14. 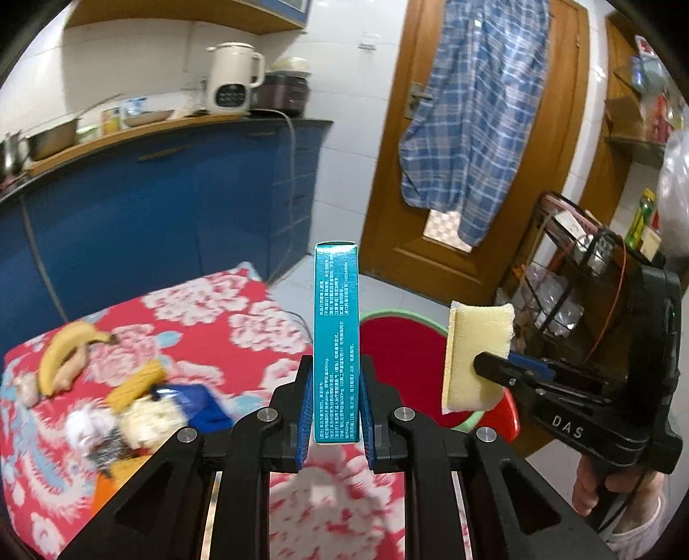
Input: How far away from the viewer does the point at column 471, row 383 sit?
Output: 0.184 metres
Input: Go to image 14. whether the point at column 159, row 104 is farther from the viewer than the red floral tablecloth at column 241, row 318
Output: Yes
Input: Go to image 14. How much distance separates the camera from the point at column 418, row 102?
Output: 0.888 metres
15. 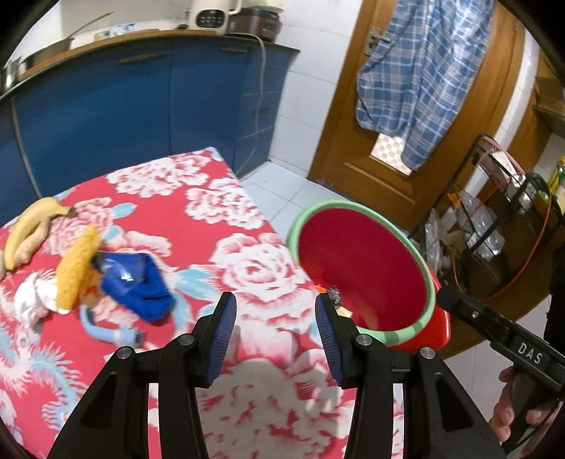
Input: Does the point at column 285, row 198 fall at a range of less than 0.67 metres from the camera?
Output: No
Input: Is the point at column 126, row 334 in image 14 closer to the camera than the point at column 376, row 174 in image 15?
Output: Yes
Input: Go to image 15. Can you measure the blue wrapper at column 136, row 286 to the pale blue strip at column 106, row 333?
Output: 0.054 metres
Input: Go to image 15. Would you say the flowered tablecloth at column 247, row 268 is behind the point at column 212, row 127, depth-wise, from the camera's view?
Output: No
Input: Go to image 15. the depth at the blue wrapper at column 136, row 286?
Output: 0.156 metres
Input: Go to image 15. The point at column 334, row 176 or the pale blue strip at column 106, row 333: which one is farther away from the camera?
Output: The point at column 334, row 176
